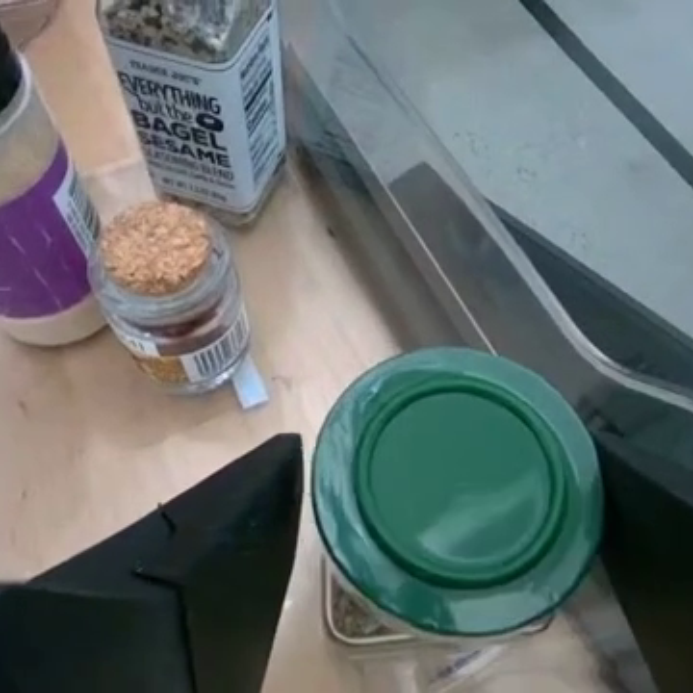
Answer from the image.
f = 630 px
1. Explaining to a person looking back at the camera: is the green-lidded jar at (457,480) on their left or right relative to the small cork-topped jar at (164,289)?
Left
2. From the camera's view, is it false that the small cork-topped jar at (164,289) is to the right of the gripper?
Yes
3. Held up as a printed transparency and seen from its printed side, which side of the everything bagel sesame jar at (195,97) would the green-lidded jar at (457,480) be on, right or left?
Right
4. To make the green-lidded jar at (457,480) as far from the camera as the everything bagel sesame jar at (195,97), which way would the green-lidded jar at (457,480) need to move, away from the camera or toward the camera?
Away from the camera
